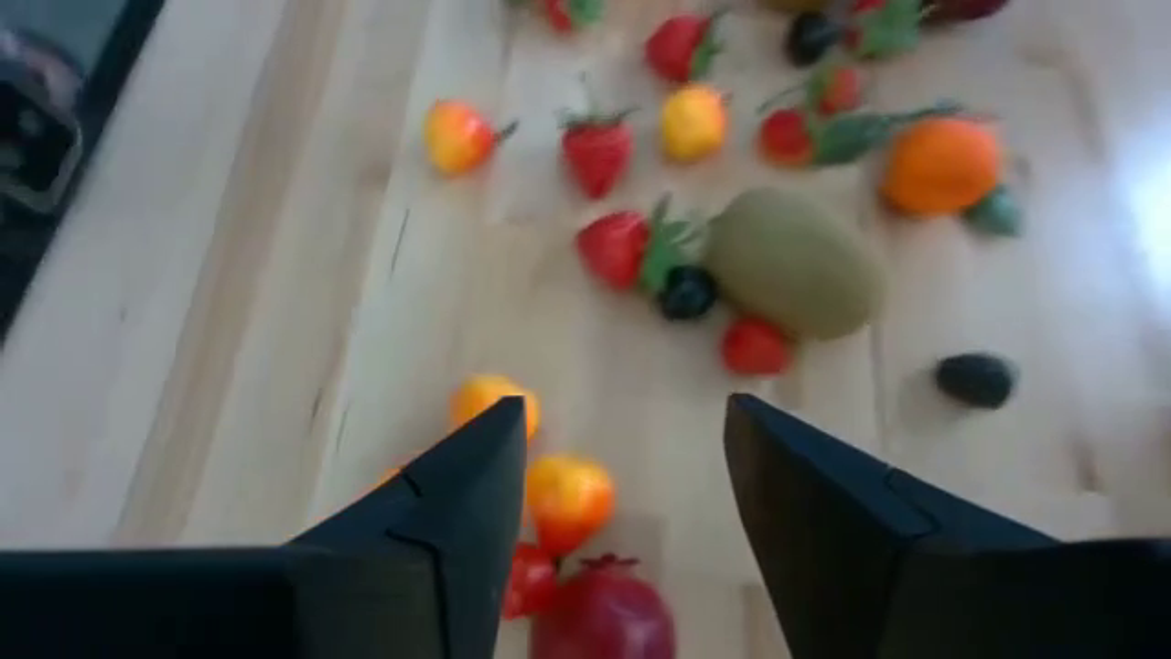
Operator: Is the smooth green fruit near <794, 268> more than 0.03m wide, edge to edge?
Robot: yes
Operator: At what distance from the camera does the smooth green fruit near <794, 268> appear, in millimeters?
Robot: 224mm
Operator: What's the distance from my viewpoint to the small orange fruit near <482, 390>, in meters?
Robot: 0.216m
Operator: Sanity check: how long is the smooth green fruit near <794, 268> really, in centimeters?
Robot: 7.1cm
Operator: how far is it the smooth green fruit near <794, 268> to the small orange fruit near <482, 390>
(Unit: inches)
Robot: 4.9in
